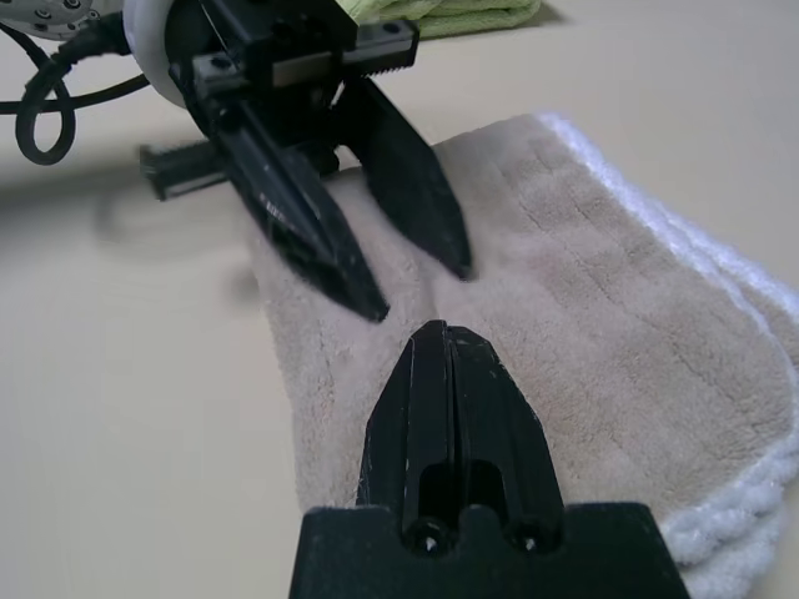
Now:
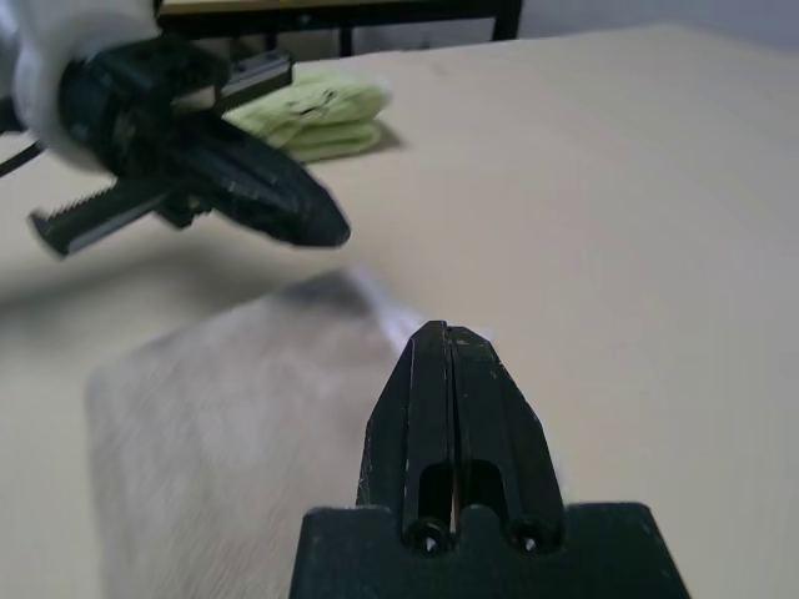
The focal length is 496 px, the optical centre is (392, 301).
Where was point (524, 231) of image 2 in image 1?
[725, 114]
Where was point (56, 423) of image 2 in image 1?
[204, 268]
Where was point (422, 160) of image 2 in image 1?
[588, 36]
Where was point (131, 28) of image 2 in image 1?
out of view
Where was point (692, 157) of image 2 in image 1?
out of view
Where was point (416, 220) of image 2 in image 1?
[587, 96]
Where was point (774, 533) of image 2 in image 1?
out of view
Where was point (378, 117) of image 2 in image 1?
out of view
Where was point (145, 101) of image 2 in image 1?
moved
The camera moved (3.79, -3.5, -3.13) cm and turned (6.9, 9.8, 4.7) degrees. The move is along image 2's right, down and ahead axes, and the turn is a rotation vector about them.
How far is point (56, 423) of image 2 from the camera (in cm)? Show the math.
Match in image 1: (204, 268)
Lens distortion: small
With the camera's turn undone = (204, 268) rotated by (-6.9, -9.8, -4.7) degrees = (99, 348)
Disparity in y = 348 − 423 = -75 px
Pixels from centre = 348 − 301 = 47 px
Depth = (focal length × move down − pixels from centre × move ahead) ÷ disparity = (496 × (-3.5) − 47 × (-3.13)) ÷ (-75) = (-1736 − (-147.11)) ÷ (-75) = -1588.89 ÷ (-75) = 21.2 cm
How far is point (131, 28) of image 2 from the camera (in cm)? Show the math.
Match in image 1: out of view, so can't triangulate
Depth by eye ≈ 19.1 cm
